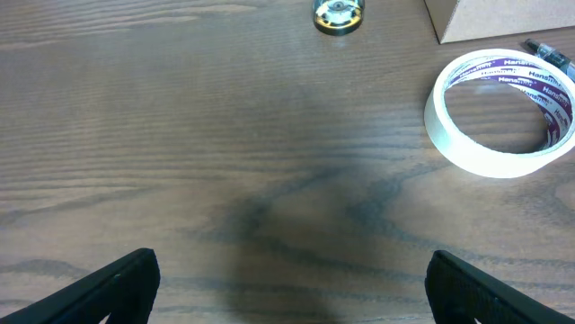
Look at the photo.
Input: Vertically, in the tool's frame, how far is it from the tool tip's line to the pen (centimetres)? Just the number. Use signs: + is up.
Output: 5.2
Input: How far in the gripper's pointing direction does the white tape roll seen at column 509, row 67 lie beyond the fingertips (centimetres)? Just the number.
Output: 14.7
Input: Can you confirm the pen lies to the right of the end effector? Return a boolean.
Output: true
Input: Which way is the white tape roll from the fingertips, left or right, and how far (centimetres)? Just the number. Use signs: + is right.
Output: 15.9
Input: As viewed from the wrist camera, by how much is the white tape roll above or below the gripper's line (centimetres)? Just the number. Use signs: + is up.
Output: 4.2
